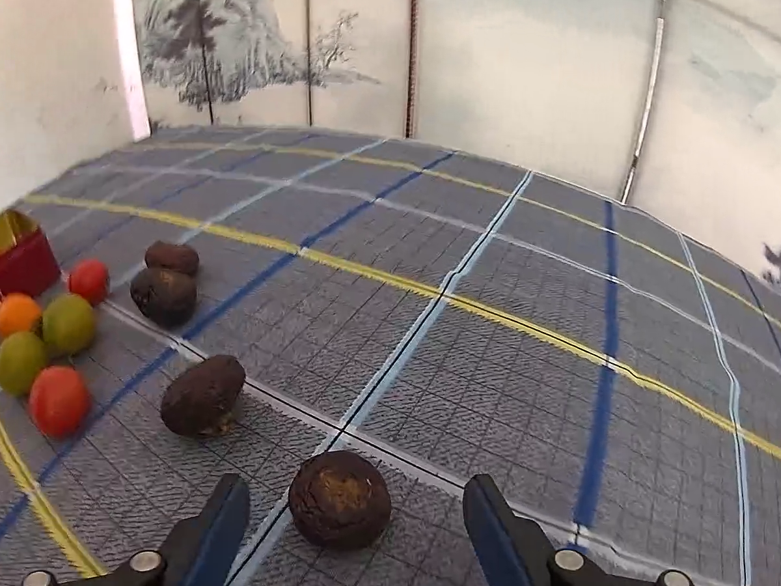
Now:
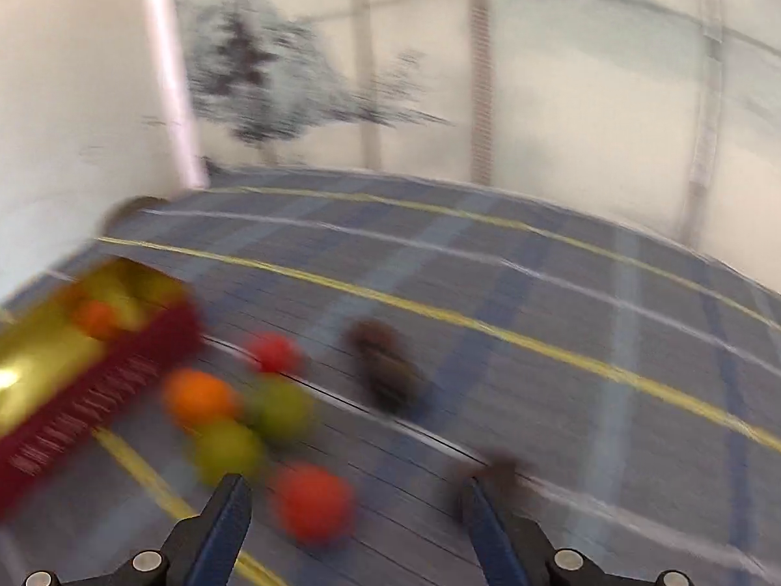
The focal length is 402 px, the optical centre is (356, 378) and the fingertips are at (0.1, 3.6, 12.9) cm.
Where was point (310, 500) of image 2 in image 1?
[43, 392]
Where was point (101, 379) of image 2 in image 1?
out of view
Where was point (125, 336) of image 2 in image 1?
out of view
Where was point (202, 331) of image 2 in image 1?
[52, 266]
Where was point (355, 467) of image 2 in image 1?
[110, 371]
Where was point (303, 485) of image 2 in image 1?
[44, 380]
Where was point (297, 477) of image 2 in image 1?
[46, 376]
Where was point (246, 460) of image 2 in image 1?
[34, 368]
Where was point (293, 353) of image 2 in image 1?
[110, 279]
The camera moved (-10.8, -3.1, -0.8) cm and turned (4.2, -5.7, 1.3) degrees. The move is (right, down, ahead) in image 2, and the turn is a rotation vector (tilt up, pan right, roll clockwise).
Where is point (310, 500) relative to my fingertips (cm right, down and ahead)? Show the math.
Match in image 1: (43, 392)
Lens distortion: too large to triangulate
Depth ≈ 16.5 cm
Right of the camera ≈ -2.0 cm
Down from the camera ≈ 5.2 cm
Offset = (right, down, depth) − fingertips = (-2.0, 5.2, 16.5) − (0.1, 3.6, 12.9) = (-2.1, 1.6, 3.6) cm
Between the fingers? no
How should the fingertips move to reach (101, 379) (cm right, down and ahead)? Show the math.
Match in image 1: out of view, so can't triangulate
Depth ≈ 22.5 cm
Right of the camera ≈ -16.7 cm
Down from the camera ≈ 0.1 cm
Offset = (right, down, depth) − fingertips = (-16.7, 0.1, 22.5) − (0.1, 3.6, 12.9) = (-16.8, -3.5, 9.6) cm
Between the fingers? no
